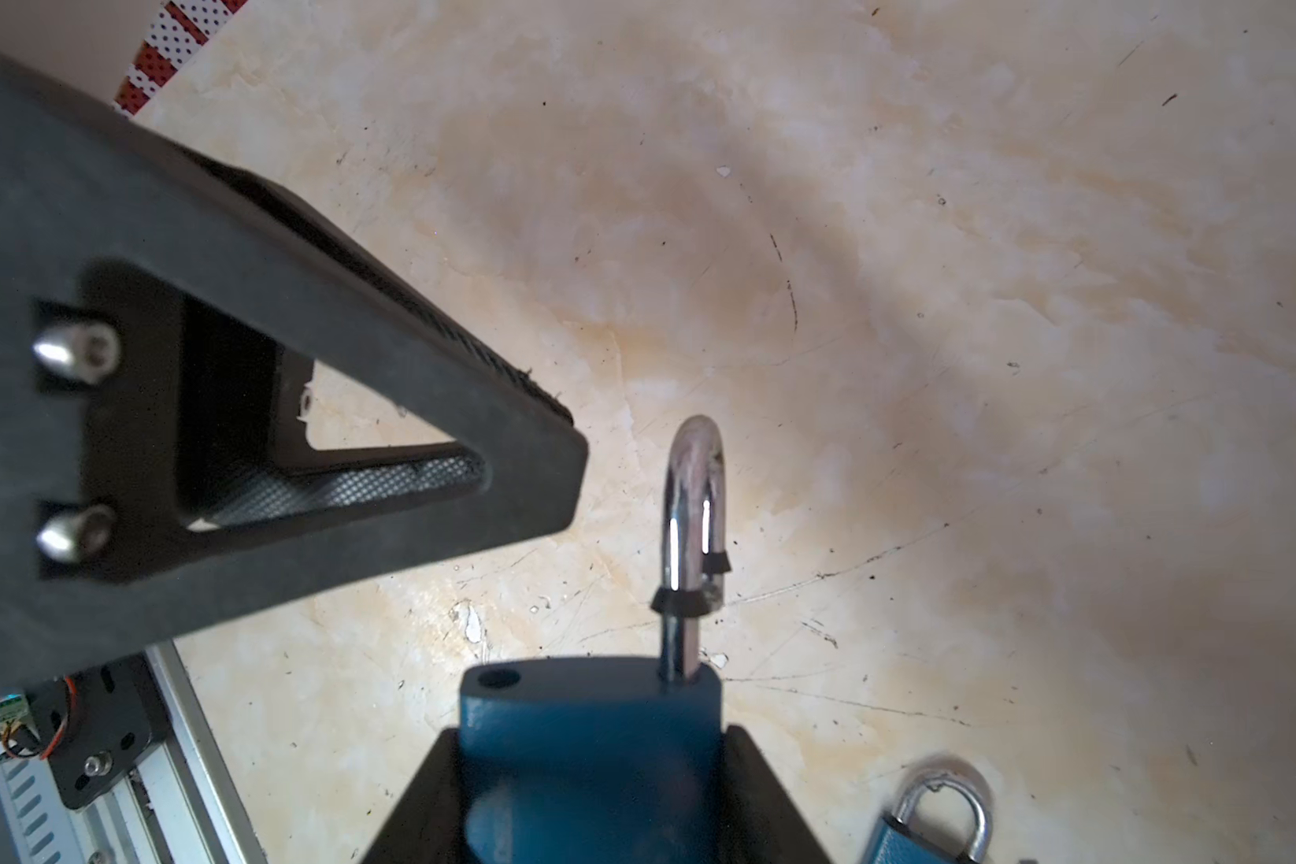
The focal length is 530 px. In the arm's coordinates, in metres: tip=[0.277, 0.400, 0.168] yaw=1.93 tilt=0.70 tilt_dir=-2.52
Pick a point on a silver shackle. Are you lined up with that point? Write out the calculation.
Silver shackle: at (692, 539)
Going straight down, the gripper lands at: (573, 764)
Offset right in the image ≈ 0.022 m
Offset up in the image ≈ 0.037 m
Image right, in the arm's axes = (cos(yaw), sin(yaw)) = (cos(1.93), sin(1.93)) = (-0.352, 0.936)
Image up, in the arm's axes = (-sin(yaw), cos(yaw)) = (-0.936, -0.352)
Move = offset right × image right + offset up × image up = 0.022 × (-0.352, 0.936) + 0.037 × (-0.936, -0.352) = (-0.042, 0.008) m
Target = tip + move = (0.277, 0.400) + (-0.042, 0.008) = (0.235, 0.408) m
Length of the move = √((-0.042)² + 0.008²) = 0.043 m
Lined up (within 0.02 m)? 0.043 ≥ 0.02, so no
